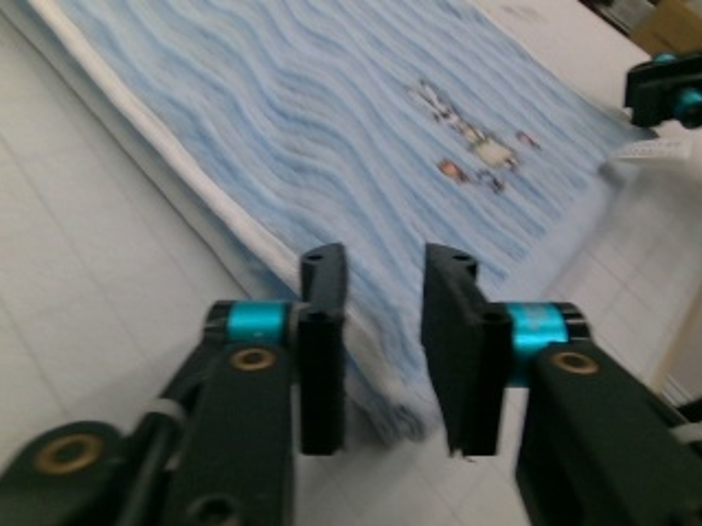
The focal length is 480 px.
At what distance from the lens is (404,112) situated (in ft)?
0.700

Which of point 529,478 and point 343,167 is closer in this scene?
point 529,478

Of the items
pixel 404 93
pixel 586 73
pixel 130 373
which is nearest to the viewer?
pixel 130 373

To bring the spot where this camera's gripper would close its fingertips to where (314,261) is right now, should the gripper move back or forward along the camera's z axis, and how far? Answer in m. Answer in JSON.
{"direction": "back", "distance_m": 0.018}

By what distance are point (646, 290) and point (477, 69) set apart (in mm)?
150

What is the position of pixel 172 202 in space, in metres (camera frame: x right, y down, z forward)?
(-0.054, -0.018, 0.141)

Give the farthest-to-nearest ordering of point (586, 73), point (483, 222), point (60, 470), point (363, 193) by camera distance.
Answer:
point (586, 73) > point (483, 222) > point (363, 193) > point (60, 470)

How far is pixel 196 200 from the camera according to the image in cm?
14.5

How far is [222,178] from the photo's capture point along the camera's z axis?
0.152 meters

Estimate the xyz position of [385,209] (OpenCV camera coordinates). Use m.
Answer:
(0.012, -0.019, 0.171)

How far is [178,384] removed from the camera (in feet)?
0.226

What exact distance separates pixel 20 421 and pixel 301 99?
146 mm

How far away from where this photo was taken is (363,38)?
0.790 feet

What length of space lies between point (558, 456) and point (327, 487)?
0.065m

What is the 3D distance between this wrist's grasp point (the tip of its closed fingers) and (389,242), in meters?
0.052

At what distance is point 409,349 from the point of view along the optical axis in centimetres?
12.8

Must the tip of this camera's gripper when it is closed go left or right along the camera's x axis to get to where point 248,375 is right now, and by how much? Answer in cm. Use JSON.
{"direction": "left", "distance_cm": 2.0}

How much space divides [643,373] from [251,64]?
19.4 cm

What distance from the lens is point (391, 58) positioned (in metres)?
0.241

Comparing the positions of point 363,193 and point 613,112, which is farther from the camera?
point 613,112

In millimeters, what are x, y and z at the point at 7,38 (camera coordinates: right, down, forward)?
(-115, -75, 155)

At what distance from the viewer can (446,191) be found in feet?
0.632

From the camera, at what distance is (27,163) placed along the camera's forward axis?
13.0cm

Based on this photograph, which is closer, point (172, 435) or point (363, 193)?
point (172, 435)

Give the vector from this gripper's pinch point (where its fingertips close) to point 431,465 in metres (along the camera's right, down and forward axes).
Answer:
(0.014, 0.046, 0.011)

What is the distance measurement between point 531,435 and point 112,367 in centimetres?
9.0

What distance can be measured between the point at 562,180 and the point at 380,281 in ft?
0.462
